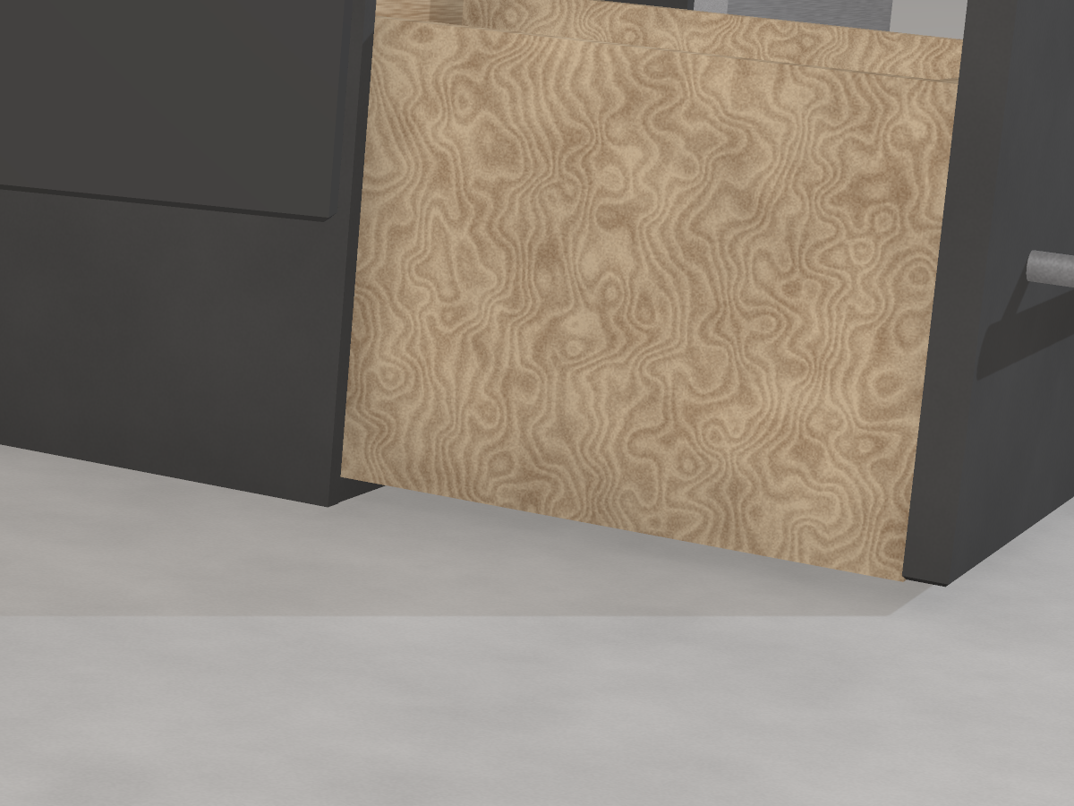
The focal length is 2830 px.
From where this photo was taken, how far away is the point at (542, 461), in cm?
73.6

Say whether the point at (229, 463) is located less than 60 cm from the camera that shot this. Yes or no?
No

What's the length of the vector from the point at (229, 463) to the point at (352, 534), in cm?
5.4

